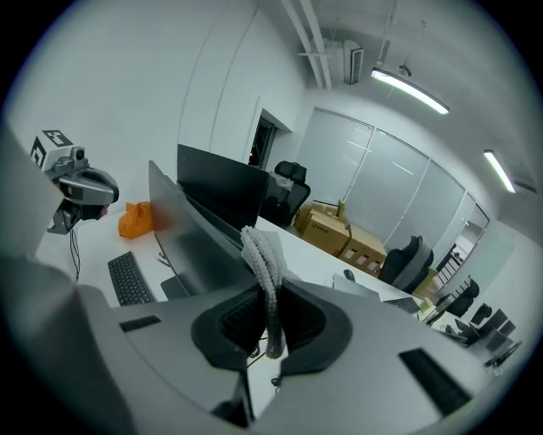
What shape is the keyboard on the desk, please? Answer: The keyboard is a long, thin rectangle.
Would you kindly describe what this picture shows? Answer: It is a tilted wide-angle view of an office, with a gripper holding a pale textured cloth in front of a desk with monitors, and chairs and cardboard boxes beyond.
Give me the range from the camera to point (343, 254). (in meters) A rough figure will do. Digits only. Answer: 1.9
am i right that point (175, 188) is further from camera than the white knobbly cloth at (265, 254) Answer: yes
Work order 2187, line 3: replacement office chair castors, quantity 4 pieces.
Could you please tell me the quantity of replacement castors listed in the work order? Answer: The work order lists 4 pieces.
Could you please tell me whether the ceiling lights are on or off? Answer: The ceiling lights are on.
What's the z-distance of point (357, 183) from the camera? (in meters) A rough figure will do. Digits only. Answer: 2.1
How far is point (300, 161) from me, looking through this camera? (in meters) A rough figure will do. Digits only. Answer: 2.4
